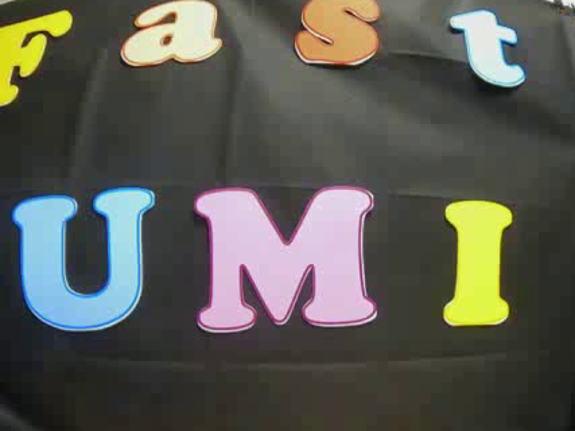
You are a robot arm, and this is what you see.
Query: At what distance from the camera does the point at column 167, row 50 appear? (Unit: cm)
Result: About 96.2 centimetres
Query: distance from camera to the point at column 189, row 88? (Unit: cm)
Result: About 94.1 centimetres
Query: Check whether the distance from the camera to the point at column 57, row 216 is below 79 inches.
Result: Yes
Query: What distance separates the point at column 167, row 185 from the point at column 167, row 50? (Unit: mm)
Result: About 385 millimetres
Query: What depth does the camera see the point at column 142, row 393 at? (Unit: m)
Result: About 0.813 metres
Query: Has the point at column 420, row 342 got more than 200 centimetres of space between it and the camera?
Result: No
